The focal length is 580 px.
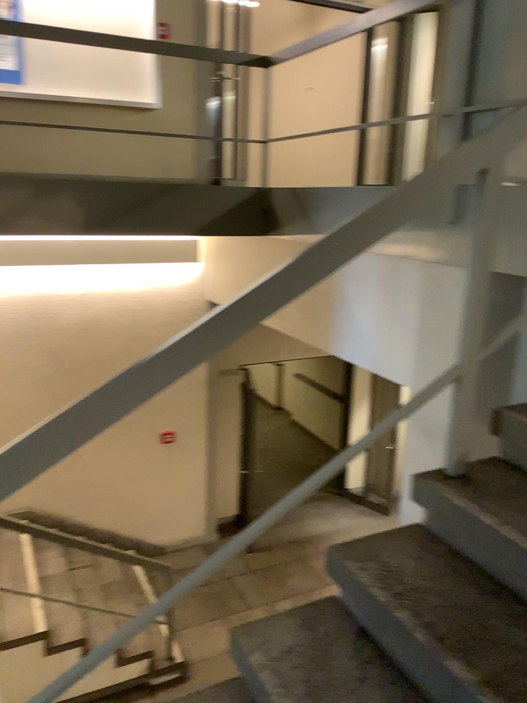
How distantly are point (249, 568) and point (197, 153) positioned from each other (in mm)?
3247

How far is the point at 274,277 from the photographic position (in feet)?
4.33

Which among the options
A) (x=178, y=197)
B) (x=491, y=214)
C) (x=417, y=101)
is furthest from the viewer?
(x=178, y=197)

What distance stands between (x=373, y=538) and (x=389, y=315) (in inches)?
79.2

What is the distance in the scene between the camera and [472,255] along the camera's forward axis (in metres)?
2.57

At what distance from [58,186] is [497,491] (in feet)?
10.7

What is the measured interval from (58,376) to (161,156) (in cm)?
319

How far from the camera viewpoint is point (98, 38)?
3.67 metres

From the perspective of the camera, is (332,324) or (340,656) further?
(332,324)

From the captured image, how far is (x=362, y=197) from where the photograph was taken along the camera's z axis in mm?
3223

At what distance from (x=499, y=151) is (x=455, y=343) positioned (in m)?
1.70

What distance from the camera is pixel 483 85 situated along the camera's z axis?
253cm

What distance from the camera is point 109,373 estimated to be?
1201 millimetres

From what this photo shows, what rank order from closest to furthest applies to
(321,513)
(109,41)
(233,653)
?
(233,653) < (321,513) < (109,41)

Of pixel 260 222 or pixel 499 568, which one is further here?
pixel 260 222

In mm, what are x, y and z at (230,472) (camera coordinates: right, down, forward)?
(-62, 249, 1128)

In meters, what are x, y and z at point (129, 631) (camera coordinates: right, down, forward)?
(-0.31, 0.67, 1.37)

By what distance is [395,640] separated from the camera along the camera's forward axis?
1.36m

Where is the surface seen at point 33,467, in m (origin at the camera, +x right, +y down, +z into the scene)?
(-0.45, 0.24, 1.15)

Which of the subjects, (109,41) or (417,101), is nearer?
(417,101)

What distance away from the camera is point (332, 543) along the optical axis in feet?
5.42

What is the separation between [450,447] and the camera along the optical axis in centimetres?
277

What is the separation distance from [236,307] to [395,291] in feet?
7.66
